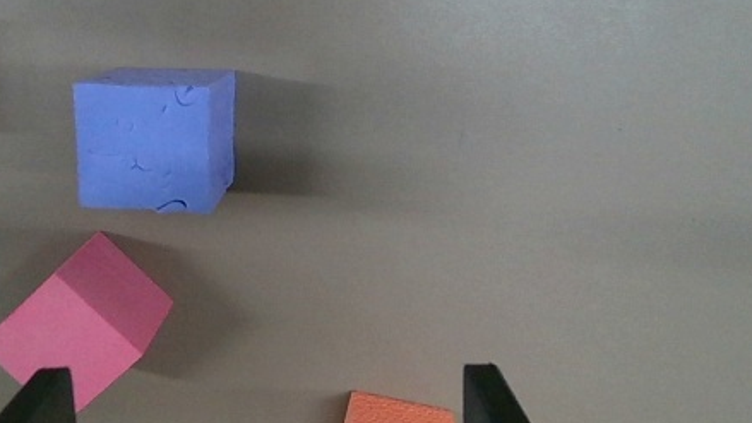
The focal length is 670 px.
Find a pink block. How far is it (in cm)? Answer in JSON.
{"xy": [95, 315], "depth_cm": 32.0}
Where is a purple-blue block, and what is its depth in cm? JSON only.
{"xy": [156, 127], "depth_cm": 29.7}
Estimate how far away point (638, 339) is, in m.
0.368
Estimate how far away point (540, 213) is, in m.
0.355
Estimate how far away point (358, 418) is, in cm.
36.3
